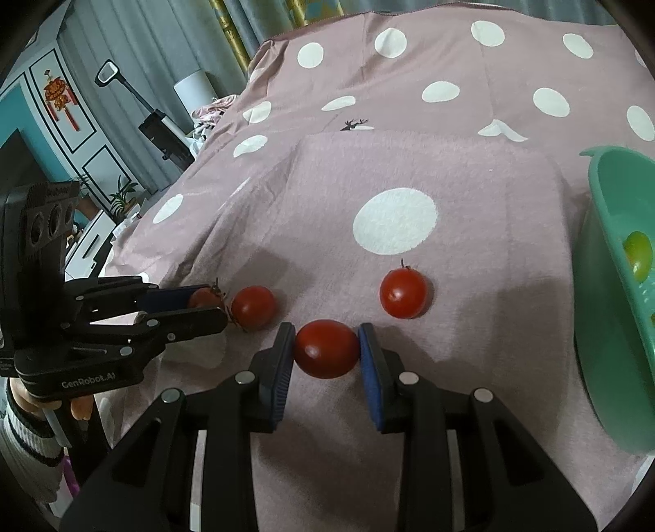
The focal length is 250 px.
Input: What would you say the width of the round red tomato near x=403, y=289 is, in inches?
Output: roughly 1.1 in
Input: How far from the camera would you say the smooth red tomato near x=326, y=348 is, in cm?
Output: It's roughly 10.4 cm from the lens.
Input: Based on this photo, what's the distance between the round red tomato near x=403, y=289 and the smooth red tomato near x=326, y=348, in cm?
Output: About 5.3 cm, straight-line.
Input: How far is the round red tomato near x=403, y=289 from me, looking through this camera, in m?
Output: It's 0.129 m away.
